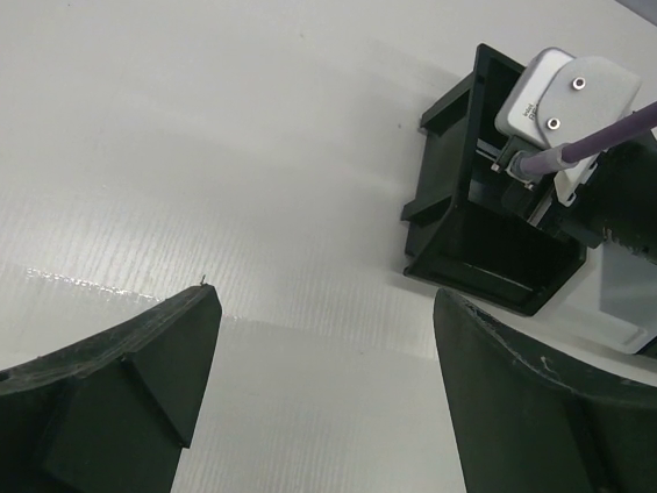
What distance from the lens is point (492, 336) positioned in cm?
9.7

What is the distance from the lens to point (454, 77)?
422mm

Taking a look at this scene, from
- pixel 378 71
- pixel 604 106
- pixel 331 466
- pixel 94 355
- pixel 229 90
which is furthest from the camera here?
pixel 378 71

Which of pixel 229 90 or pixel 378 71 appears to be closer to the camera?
pixel 229 90

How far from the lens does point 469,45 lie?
438mm

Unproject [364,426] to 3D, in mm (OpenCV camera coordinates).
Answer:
(26, 129, 326)

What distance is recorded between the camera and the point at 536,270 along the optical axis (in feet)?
1.156

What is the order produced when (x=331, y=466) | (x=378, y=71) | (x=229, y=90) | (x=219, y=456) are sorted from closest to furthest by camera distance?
(x=219, y=456), (x=331, y=466), (x=229, y=90), (x=378, y=71)

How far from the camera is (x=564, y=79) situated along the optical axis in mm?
227

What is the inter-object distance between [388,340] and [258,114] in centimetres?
19.7

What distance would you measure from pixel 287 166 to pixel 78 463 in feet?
0.943

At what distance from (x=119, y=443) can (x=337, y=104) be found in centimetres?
32.7

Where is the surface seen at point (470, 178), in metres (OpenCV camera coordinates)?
(0.097, -0.047, 0.308)

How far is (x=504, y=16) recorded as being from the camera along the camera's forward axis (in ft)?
1.526

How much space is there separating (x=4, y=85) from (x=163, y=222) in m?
0.129

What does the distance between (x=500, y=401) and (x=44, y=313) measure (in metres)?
0.274

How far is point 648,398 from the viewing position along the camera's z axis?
0.195 ft

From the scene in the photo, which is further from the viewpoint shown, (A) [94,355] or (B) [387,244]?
(B) [387,244]

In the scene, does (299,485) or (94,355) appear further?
(299,485)

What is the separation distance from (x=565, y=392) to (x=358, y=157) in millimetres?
317

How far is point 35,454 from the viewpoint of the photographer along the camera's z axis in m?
0.063

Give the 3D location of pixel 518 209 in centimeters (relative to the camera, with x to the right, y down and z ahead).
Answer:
(11.1, -2.1, 26.3)

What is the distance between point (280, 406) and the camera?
309mm
